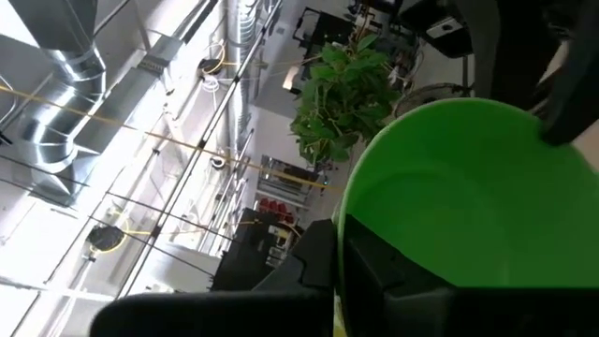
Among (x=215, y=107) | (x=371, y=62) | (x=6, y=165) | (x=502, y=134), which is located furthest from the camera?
(x=215, y=107)

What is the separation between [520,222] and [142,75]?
11.831ft

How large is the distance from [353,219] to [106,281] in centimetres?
404.8

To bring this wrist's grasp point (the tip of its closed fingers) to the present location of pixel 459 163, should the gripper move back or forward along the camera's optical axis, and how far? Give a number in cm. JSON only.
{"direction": "forward", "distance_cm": 2.2}

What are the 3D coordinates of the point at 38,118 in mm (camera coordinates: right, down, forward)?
(-1902, -384, 2165)

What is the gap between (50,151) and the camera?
2.290 metres

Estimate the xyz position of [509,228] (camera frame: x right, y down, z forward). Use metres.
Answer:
(0.092, 0.026, 0.133)

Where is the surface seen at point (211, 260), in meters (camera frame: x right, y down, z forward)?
(-1.021, 1.002, 3.397)

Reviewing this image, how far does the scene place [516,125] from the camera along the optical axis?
117mm

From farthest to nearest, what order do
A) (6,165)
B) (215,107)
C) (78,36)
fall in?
(215,107) → (6,165) → (78,36)

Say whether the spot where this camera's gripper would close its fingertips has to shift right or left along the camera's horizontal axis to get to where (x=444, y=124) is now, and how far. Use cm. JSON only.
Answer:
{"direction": "right", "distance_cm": 4.8}

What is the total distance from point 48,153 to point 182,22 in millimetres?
2092

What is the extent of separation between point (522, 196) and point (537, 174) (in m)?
0.011

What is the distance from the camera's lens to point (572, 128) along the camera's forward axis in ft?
0.368

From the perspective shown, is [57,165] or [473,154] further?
[57,165]

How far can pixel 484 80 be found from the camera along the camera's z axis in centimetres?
14.0

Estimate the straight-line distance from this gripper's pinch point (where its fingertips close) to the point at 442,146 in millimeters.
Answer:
61

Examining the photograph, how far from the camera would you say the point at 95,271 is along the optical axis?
329.4 cm

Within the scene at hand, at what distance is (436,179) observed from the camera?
13.6 centimetres

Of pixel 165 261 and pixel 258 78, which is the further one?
pixel 258 78

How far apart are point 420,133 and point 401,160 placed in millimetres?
14

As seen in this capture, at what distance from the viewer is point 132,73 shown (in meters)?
3.093

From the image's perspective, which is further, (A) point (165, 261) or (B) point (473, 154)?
(A) point (165, 261)

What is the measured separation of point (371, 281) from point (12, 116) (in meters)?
2.976

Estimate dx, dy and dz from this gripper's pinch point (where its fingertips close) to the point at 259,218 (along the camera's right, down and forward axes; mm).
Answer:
(-448, 470, 3046)

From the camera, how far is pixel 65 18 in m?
1.659

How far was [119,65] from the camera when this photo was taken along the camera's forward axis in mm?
2926
